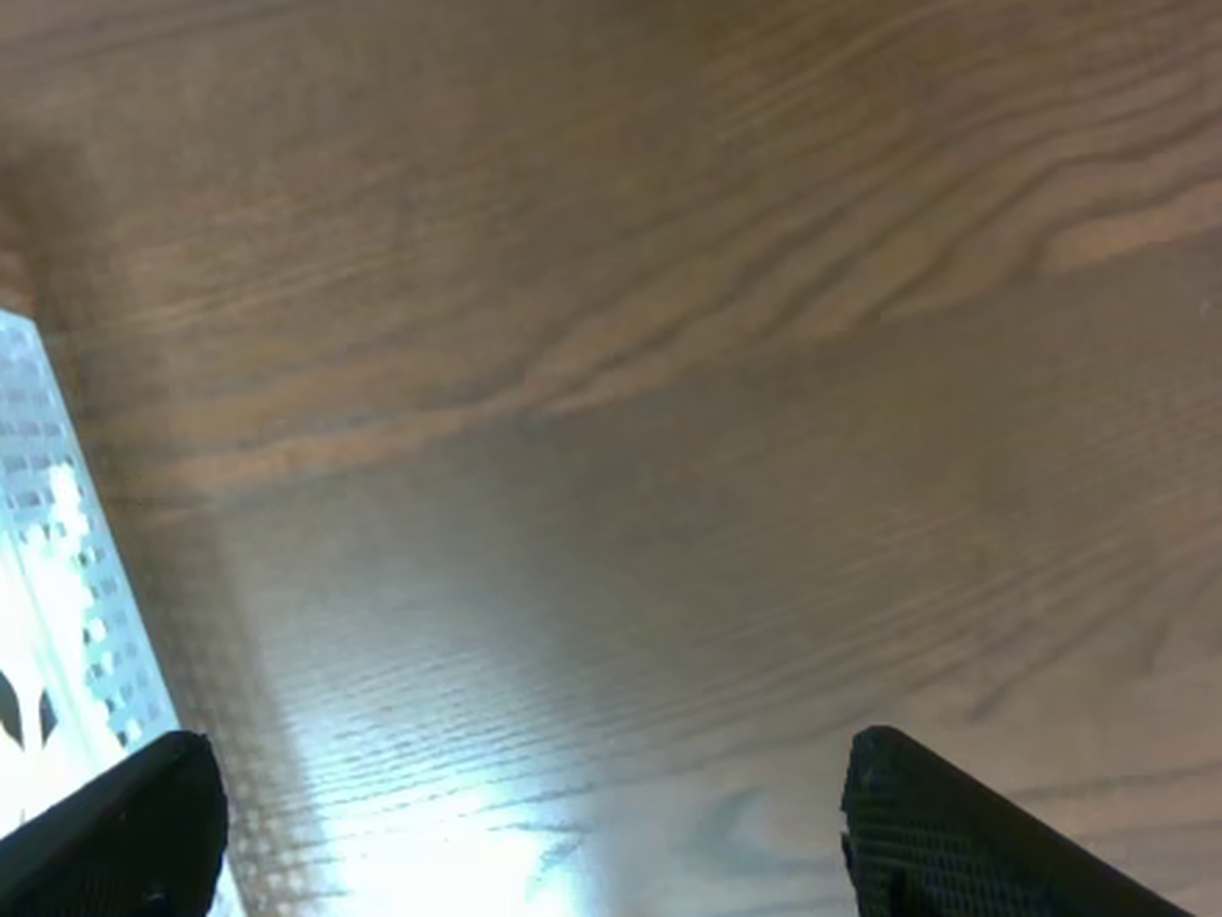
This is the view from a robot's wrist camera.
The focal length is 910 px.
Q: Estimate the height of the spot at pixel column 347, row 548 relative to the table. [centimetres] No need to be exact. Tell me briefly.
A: Its height is 0 cm.
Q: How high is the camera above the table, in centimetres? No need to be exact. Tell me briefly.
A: It's 38 cm up.
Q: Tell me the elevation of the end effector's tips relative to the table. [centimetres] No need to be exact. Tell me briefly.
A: The tips are 29 cm up.
